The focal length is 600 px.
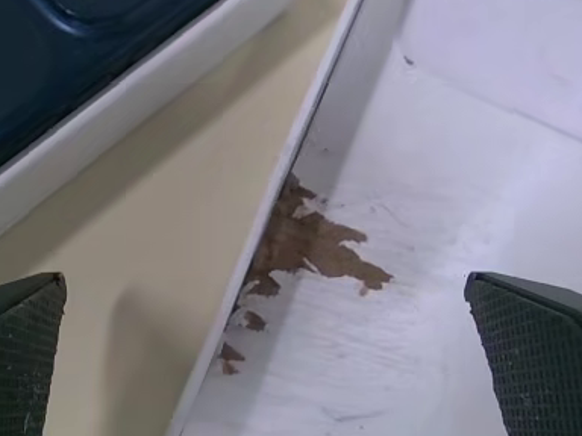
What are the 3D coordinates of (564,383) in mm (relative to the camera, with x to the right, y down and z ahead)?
(35, 21, 79)

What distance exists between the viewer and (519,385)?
0.296 feet

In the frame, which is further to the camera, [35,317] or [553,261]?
[553,261]

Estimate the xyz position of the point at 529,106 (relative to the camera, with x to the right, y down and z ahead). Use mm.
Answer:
(60, -28, 161)

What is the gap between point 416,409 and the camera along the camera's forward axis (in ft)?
0.425

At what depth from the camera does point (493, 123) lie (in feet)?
0.514

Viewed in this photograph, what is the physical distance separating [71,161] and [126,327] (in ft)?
0.117

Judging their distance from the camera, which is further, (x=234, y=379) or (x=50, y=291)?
(x=234, y=379)

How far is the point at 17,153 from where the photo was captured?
102 millimetres

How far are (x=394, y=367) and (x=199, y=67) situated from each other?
78 millimetres

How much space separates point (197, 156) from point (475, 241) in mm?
67

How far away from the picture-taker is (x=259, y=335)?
0.413ft

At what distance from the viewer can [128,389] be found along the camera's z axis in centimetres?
11.5

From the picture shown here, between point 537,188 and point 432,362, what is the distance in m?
0.052

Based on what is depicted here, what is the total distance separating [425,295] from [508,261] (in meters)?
0.023

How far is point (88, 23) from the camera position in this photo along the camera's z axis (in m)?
0.108

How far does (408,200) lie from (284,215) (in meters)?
0.030

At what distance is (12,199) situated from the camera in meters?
0.108

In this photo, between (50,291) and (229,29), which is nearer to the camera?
(50,291)

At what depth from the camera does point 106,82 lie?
111 mm

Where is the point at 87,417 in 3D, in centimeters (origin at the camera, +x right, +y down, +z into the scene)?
(-4.0, 3.9, 11.1)
